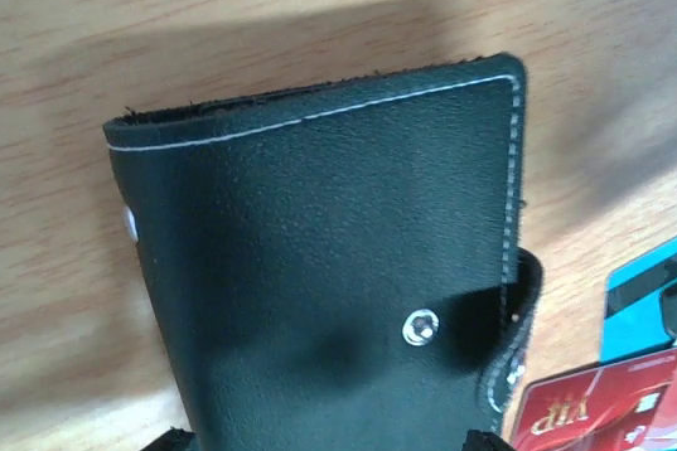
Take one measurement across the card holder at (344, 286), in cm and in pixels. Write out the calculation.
True size: about 8.5 cm
Edge pixels: (163, 340), (540, 281)
Size in the image = sqrt((540 - 163)^2 + (340 - 281)^2) = 382 px
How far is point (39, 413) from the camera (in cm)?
9.8
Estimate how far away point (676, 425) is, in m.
0.230
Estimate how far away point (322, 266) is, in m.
0.092
